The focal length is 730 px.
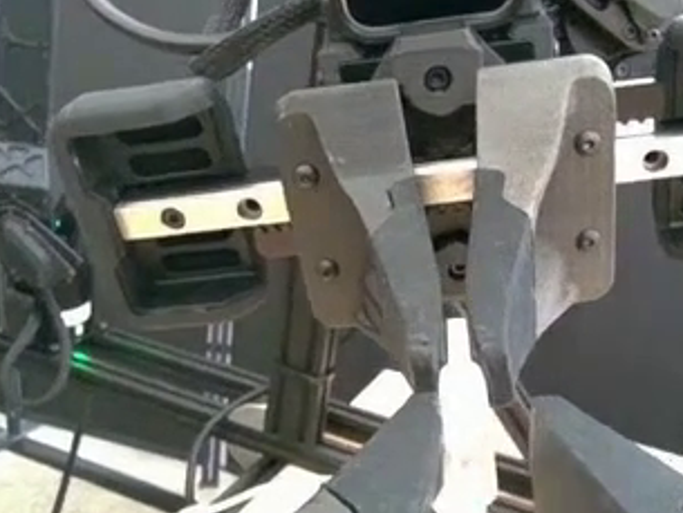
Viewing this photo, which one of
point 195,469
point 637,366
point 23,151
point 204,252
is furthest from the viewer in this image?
point 637,366

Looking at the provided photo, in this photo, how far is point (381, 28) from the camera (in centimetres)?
18.7

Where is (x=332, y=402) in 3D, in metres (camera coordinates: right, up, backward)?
(-0.005, -0.114, -0.568)

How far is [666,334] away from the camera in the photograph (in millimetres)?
1267

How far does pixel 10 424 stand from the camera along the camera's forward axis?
76.22 inches

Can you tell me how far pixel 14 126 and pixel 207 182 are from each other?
0.46 metres

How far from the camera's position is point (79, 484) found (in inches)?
70.46

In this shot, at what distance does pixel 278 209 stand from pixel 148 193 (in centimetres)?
3.5

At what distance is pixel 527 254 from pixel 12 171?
0.54 m

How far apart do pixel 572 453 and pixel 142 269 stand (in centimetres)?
15.2

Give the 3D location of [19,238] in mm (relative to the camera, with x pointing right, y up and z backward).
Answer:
(-240, 12, -584)

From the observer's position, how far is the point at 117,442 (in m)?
1.96

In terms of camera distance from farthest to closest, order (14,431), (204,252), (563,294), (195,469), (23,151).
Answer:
(14,431)
(23,151)
(195,469)
(204,252)
(563,294)

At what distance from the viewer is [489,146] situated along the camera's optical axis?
0.501 ft

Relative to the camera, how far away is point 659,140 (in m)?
0.17

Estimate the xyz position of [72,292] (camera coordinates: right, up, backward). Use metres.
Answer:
(-0.214, -0.030, -0.619)

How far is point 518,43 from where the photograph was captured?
0.18m

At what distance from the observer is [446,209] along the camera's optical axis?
18.5 cm

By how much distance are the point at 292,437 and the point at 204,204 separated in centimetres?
36.8

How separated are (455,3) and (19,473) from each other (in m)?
1.91

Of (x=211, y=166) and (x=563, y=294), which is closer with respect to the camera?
(x=563, y=294)

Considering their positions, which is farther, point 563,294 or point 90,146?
point 90,146
